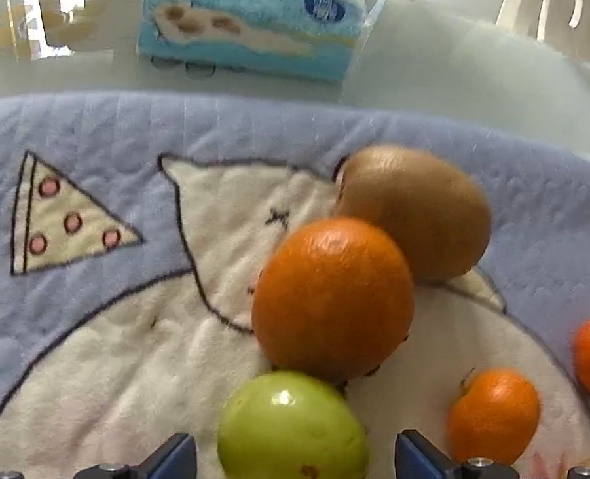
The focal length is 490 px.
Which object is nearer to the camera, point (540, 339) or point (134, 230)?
point (134, 230)

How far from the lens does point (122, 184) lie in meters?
0.194

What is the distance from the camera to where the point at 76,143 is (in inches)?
7.71

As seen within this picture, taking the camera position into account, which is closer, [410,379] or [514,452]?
[514,452]

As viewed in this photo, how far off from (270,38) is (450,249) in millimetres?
169

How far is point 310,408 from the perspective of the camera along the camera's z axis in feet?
0.428

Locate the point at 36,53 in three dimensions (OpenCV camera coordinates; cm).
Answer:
(-16.6, -12.9, 27.2)

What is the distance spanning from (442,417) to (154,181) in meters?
0.153

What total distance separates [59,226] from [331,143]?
0.423 ft

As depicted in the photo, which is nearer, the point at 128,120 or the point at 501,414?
the point at 501,414

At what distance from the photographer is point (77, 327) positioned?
0.532 ft

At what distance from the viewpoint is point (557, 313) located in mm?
226

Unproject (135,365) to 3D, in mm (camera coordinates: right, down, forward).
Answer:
(-57, 43, 161)

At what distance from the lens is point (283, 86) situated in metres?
0.295

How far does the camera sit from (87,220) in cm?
18.3

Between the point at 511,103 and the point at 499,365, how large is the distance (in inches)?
9.86

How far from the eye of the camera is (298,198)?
21.5cm
